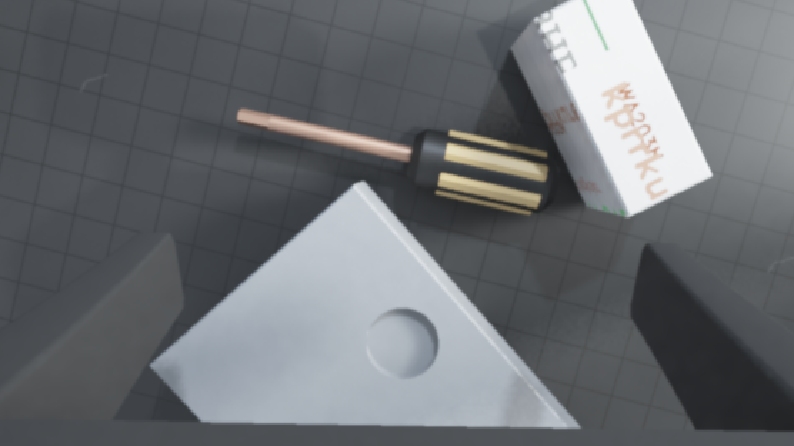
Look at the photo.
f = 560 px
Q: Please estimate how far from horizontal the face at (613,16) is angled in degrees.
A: 0
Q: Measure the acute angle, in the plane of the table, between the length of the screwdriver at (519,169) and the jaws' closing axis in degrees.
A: 11
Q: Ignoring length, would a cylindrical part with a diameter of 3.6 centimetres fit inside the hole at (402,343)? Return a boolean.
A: false
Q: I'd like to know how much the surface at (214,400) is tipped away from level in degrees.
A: 0
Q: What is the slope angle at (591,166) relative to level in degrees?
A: 90
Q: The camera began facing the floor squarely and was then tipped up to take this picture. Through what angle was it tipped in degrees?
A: 7
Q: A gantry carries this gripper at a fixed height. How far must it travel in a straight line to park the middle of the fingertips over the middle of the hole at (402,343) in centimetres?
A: 2.9
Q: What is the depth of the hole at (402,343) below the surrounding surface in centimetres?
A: 0.4
